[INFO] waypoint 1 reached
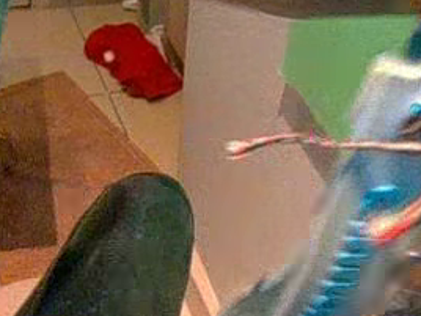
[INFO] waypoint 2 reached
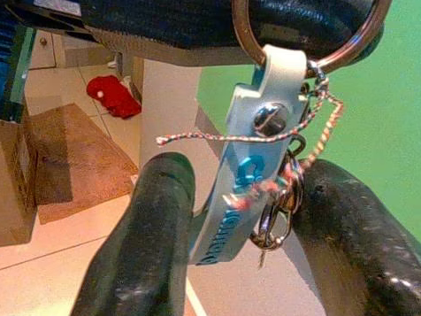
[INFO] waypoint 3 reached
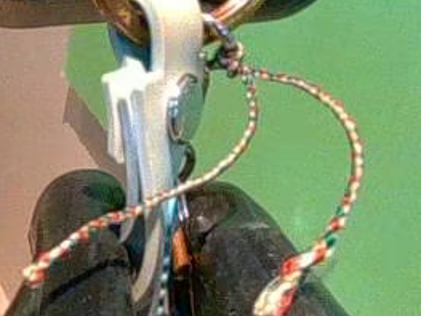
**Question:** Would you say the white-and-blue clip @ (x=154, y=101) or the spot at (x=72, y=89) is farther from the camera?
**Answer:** The spot at (x=72, y=89)

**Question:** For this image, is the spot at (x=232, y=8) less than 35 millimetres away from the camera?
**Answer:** No

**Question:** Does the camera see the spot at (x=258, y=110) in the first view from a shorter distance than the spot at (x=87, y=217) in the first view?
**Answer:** No

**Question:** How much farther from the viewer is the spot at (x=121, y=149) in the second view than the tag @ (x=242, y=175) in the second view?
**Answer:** 1099 millimetres

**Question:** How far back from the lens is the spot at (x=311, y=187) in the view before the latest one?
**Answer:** 85 millimetres

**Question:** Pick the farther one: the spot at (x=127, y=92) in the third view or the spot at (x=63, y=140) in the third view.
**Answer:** The spot at (x=63, y=140) in the third view

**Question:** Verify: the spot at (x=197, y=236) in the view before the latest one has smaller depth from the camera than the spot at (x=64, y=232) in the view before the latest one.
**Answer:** Yes

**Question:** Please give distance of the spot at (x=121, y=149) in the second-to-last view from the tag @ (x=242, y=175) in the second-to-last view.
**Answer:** 1141 millimetres

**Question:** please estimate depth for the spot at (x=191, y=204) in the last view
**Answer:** 86 millimetres

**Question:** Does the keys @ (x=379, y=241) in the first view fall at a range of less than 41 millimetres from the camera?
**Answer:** No

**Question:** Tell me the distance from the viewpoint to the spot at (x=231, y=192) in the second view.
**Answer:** 91 millimetres

